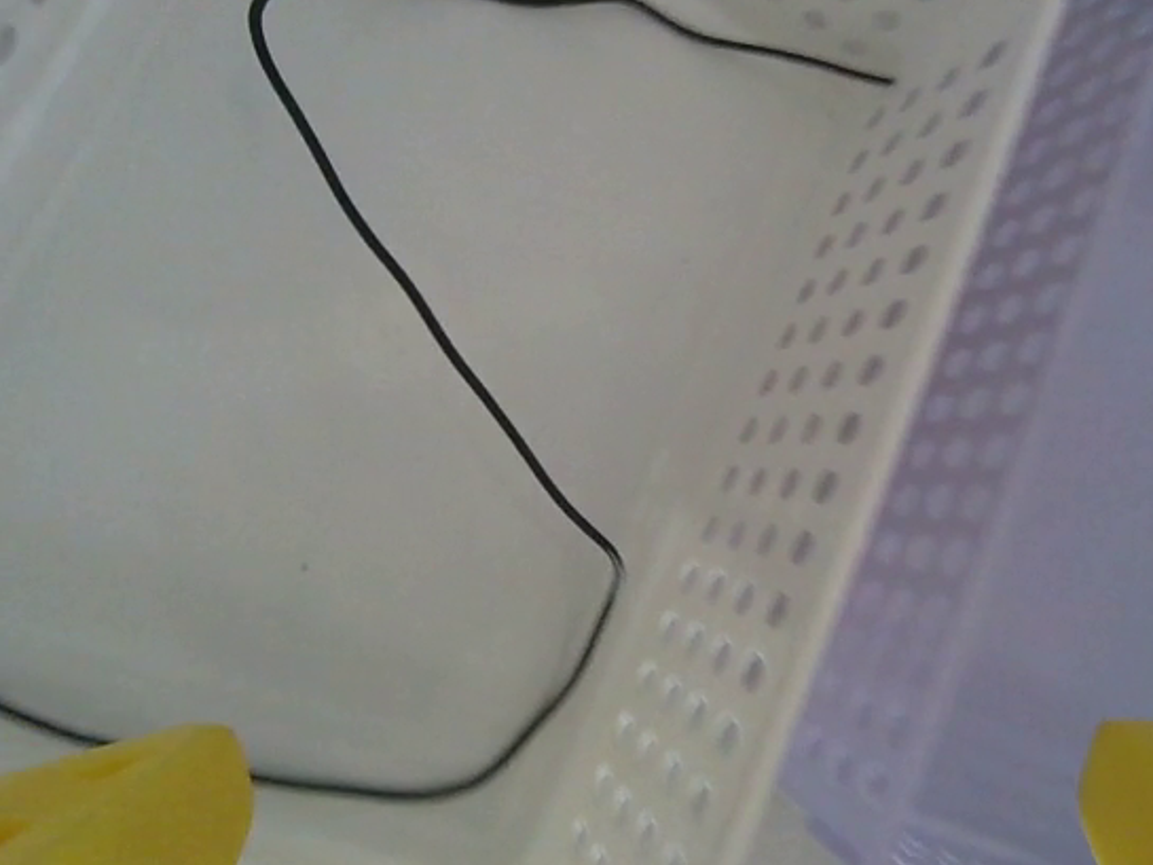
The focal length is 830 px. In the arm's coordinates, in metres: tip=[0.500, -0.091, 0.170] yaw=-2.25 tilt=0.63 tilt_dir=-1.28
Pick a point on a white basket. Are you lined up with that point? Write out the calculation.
White basket: pixel (788, 254)
Going straight down, the gripper lands at: (459, 609)
Offset right in the image ≈ 0.099 m
Offset up in the image ≈ 0.105 m
Image right, in the arm's axes = (cos(yaw), sin(yaw)) = (cos(-2.25), sin(-2.25)) = (-0.628, -0.778)
Image up, in the arm's axes = (-sin(yaw), cos(yaw)) = (0.778, -0.628)
Move = offset right * image right + offset up * image up = 0.099 * (-0.628, -0.778) + 0.105 * (0.778, -0.628) = (0.020, -0.143) m
New position = tip + move = (0.500, -0.091) + (0.020, -0.143) = (0.520, -0.234) m
Distance to move = sqrt(0.020^2 + (-0.143)^2) = 0.144 m
Lined up (within 0.02 m)? 0.144 >= 0.02, so no
